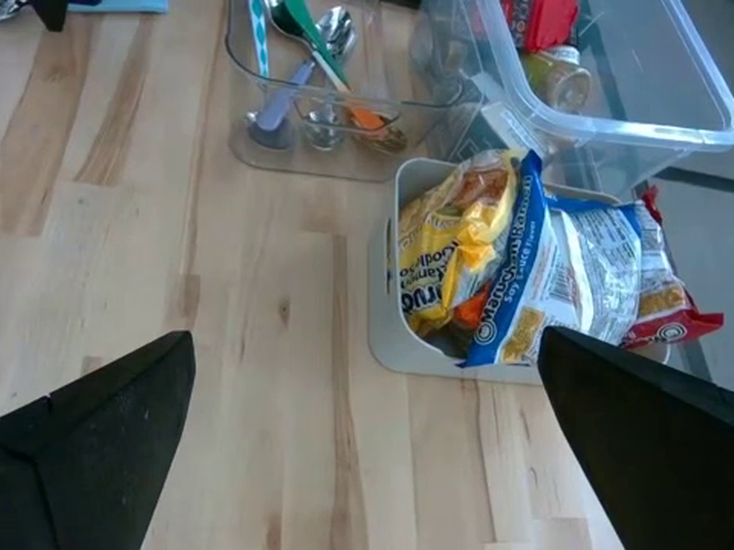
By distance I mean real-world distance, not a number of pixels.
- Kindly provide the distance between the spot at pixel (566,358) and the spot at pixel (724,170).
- around 2.557 m
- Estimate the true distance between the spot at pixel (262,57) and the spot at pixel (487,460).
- around 0.380 m
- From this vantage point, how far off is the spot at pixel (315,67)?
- around 0.465 m
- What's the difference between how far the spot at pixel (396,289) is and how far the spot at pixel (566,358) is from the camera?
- around 0.211 m
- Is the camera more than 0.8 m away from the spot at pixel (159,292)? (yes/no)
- no
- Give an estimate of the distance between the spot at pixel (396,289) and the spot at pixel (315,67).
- around 0.264 m
